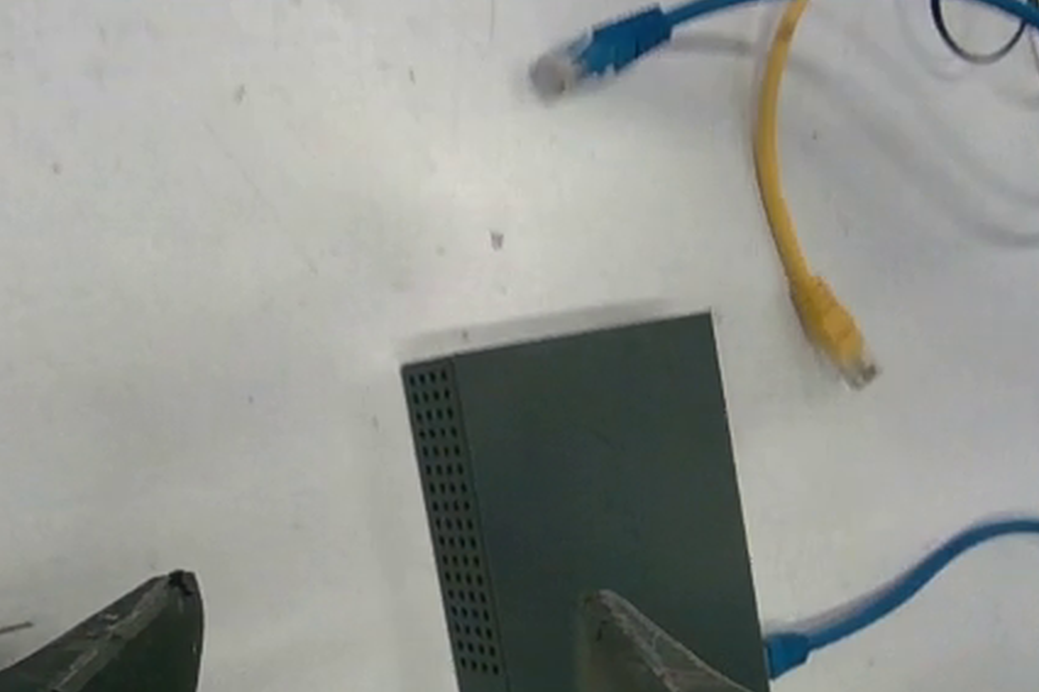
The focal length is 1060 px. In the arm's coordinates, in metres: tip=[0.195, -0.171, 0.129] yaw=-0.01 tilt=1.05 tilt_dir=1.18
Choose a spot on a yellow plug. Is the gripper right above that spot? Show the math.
Yellow plug: pixel (825, 319)
Where the gripper would land: (120, 574)
Gap right in the picture: about 0.245 m
Gap up in the picture: about 0.087 m
Picture right, in the arm's axes = (cos(yaw), sin(yaw)) = (cos(-0.01), sin(-0.01)) = (1.000, -0.010)
Picture up, in the arm's axes = (-sin(yaw), cos(yaw)) = (0.010, 1.000)
Move = gap right * picture right + gap up * picture up = 0.245 * (1.000, -0.010) + 0.087 * (0.010, 1.000) = (0.246, 0.085) m
New position = tip + move = (0.195, -0.171) + (0.246, 0.085) = (0.441, -0.086) m
Distance to move = sqrt(0.246^2 + 0.085^2) = 0.260 m
Lined up (within 0.02 m)? 0.260 >= 0.02, so no
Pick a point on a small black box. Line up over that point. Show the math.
Small black box: pixel (565, 424)
Where the gripper would land: (120, 574)
Gap right in the picture: about 0.115 m
Gap up in the picture: about 0.041 m
Picture right, in the arm's axes = (cos(yaw), sin(yaw)) = (cos(-0.01), sin(-0.01)) = (1.000, -0.010)
Picture up, in the arm's axes = (-sin(yaw), cos(yaw)) = (0.010, 1.000)
Move = gap right * picture right + gap up * picture up = 0.115 * (1.000, -0.010) + 0.041 * (0.010, 1.000) = (0.115, 0.040) m
New position = tip + move = (0.195, -0.171) + (0.115, 0.040) = (0.310, -0.131) m
Distance to move = sqrt(0.115^2 + 0.040^2) = 0.122 m
Lined up already (within 0.02 m)? 0.122 >= 0.02, so no
